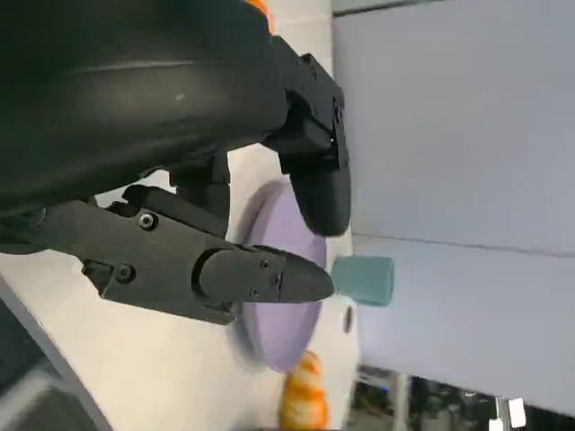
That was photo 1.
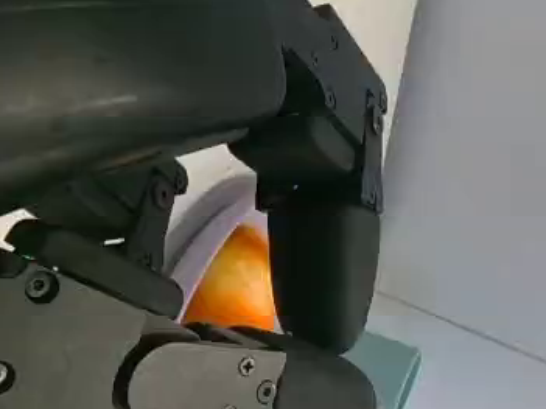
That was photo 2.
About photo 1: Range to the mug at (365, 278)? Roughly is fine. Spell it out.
Sixty-one centimetres
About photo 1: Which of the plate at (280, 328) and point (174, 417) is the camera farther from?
The plate at (280, 328)
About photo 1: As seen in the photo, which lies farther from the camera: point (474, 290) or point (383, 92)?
Point (474, 290)
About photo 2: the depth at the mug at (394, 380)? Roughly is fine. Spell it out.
Fifty-eight centimetres
